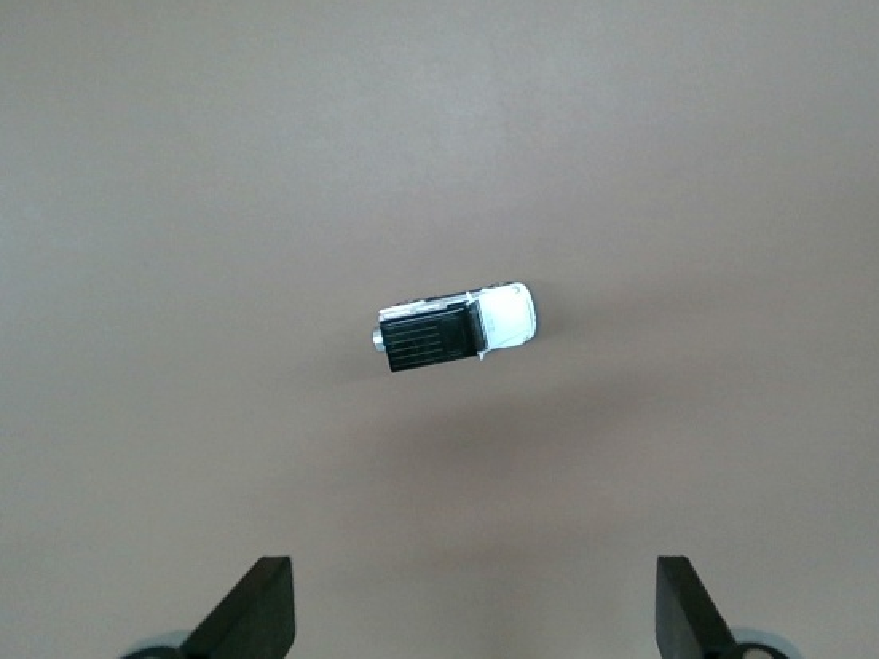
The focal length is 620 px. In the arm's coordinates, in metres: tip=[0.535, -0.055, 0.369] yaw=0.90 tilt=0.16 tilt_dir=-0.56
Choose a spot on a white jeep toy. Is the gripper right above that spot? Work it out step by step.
White jeep toy: pixel (457, 326)
Spot straight below the gripper: (494, 314)
Error right in the image ≈ -0.028 m
Error up in the image ≈ -0.005 m
Image right, in the arm's axes = (cos(yaw), sin(yaw)) = (cos(0.90), sin(0.90)) = (0.622, 0.783)
Image up, in the arm's axes = (-sin(yaw), cos(yaw)) = (-0.783, 0.622)
Move = error right × image right + error up × image up = -0.028 × (0.622, 0.783) + (-0.005) × (-0.783, 0.622) = (-0.014, -0.025) m
Goal = tip + move = (0.535, -0.055) + (-0.014, -0.025) = (0.521, -0.080) m
Length of the move = √((-0.014)² + (-0.025)²) = 0.029 m
Lined up (within 0.02 m)? 0.029 ≥ 0.02, so no
